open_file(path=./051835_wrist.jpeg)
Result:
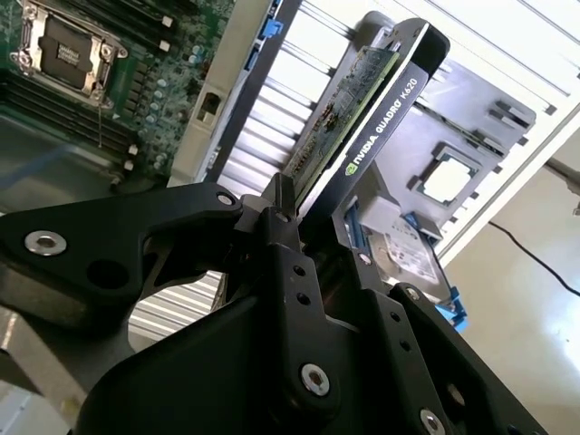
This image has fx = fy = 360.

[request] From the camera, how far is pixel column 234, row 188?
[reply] 44 centimetres
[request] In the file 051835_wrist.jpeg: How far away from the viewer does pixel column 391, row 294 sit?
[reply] 11 centimetres
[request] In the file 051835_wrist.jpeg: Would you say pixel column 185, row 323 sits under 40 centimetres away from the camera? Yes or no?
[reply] No
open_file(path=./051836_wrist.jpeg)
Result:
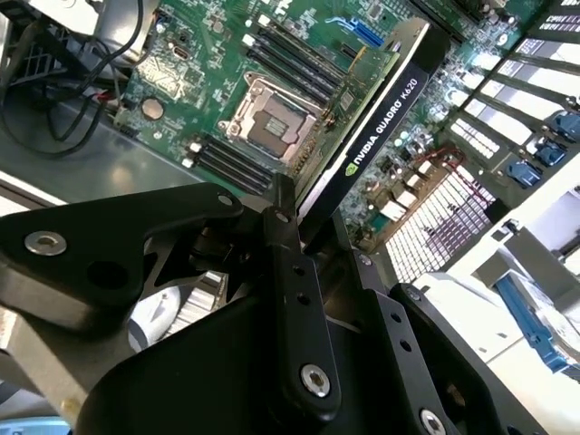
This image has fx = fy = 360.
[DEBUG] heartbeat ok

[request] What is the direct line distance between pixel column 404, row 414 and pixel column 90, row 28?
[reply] 30 centimetres
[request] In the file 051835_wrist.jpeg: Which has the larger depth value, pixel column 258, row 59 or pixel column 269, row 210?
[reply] Pixel column 258, row 59
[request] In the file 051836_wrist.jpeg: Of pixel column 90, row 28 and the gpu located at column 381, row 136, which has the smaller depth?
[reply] The gpu located at column 381, row 136
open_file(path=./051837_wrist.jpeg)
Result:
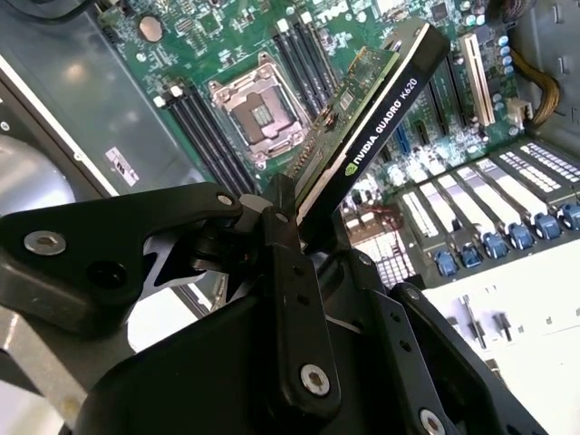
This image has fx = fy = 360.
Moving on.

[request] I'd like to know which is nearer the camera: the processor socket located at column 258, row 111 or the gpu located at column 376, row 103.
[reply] The gpu
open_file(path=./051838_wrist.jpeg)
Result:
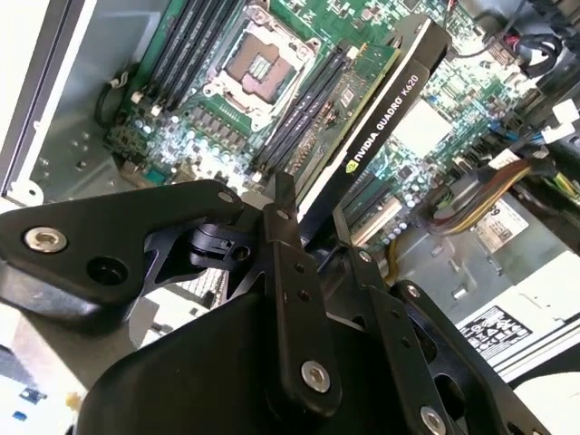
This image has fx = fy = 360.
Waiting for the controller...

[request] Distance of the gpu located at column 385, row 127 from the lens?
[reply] 12 centimetres
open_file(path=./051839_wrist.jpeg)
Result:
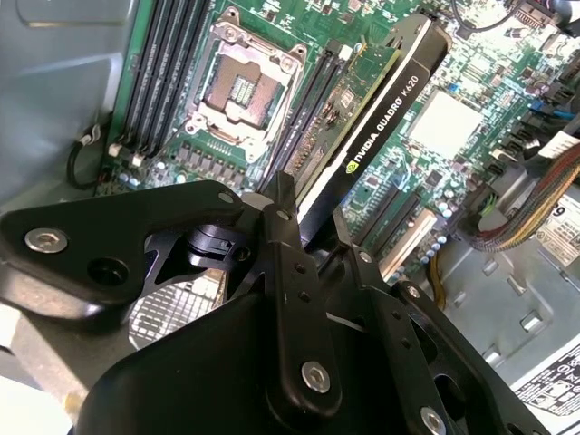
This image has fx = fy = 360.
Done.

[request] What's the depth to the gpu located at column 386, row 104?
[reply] 12 centimetres
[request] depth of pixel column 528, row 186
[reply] 28 centimetres
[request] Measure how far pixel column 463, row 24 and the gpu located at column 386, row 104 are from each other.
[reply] 18 centimetres
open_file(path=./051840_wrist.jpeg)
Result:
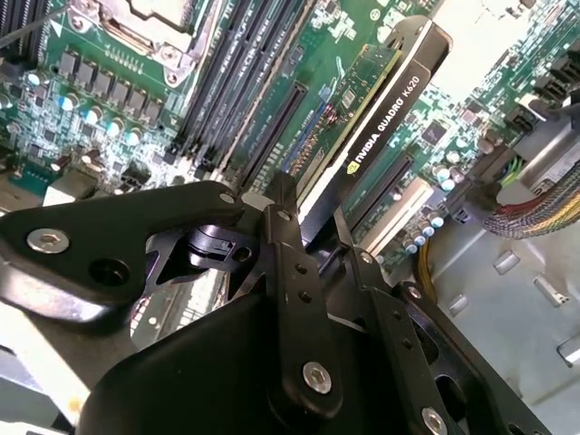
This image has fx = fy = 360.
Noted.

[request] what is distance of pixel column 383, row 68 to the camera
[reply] 12 centimetres
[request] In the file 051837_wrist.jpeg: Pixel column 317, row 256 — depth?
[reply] 14 centimetres
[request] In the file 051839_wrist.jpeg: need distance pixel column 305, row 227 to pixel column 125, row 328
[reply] 8 centimetres
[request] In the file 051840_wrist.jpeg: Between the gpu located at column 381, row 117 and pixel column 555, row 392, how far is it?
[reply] 14 centimetres
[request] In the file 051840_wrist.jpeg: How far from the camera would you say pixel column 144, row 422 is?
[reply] 5 centimetres
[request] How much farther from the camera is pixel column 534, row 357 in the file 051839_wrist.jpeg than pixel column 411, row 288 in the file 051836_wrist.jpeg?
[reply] 11 centimetres
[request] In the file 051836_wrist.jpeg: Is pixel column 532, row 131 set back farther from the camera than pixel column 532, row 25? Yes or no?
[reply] No
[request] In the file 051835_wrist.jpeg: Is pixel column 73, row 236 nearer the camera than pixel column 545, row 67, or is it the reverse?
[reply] Pixel column 73, row 236
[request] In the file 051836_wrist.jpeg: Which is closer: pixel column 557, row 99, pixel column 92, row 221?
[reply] Pixel column 92, row 221
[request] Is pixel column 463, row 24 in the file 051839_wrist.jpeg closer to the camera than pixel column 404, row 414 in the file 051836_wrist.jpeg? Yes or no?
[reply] No
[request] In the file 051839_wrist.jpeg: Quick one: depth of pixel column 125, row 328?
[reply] 7 centimetres
